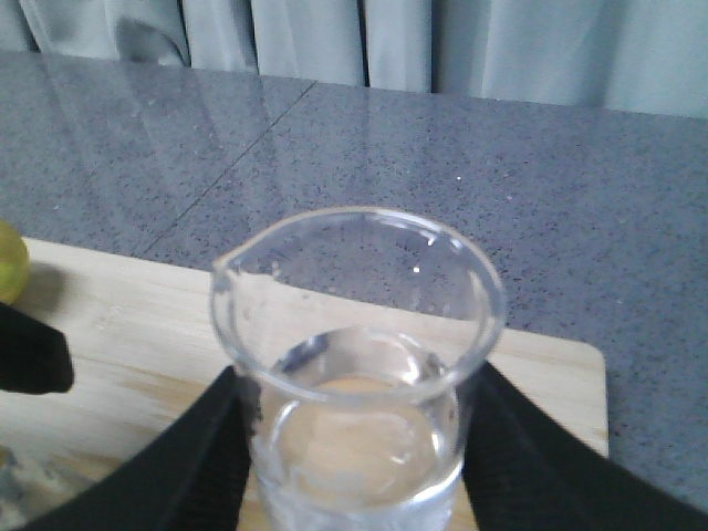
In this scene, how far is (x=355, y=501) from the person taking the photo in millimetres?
96

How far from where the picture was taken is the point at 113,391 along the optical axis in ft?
0.799

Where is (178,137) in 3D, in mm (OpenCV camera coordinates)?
(-156, -101, 473)

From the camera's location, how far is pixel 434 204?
1.258ft

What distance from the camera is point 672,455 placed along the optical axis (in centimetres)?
23.1

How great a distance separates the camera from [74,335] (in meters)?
0.271

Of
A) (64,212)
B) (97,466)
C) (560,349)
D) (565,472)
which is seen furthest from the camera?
(64,212)

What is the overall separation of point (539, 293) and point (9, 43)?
68.1 centimetres

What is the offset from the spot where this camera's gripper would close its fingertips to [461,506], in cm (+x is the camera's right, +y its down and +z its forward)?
(3.7, 6.1, 8.3)

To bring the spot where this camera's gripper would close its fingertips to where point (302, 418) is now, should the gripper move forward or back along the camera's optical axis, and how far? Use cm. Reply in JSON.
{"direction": "back", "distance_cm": 2.9}

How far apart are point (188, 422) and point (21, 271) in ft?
0.763

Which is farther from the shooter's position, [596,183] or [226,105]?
[226,105]

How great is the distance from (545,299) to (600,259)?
0.175ft

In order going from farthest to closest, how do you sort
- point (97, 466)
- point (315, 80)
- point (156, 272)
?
point (315, 80)
point (156, 272)
point (97, 466)

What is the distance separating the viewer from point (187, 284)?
296mm

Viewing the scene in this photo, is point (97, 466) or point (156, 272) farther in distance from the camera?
point (156, 272)

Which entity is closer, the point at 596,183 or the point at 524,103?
the point at 596,183

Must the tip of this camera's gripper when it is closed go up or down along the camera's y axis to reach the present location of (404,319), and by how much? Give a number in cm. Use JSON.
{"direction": "up", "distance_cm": 1.8}

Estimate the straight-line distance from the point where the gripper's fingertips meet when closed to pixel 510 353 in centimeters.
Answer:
15.3

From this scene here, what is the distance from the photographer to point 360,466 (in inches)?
3.71

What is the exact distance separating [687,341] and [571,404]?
3.68 inches

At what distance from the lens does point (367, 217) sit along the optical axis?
0.107m

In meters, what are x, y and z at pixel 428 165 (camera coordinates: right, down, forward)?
(0.055, -0.070, 0.426)

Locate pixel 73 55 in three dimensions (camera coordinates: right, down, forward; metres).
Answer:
(-0.333, -0.232, 0.639)

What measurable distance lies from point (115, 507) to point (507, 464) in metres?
0.058

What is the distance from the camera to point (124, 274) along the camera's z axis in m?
0.305

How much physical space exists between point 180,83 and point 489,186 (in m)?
0.353
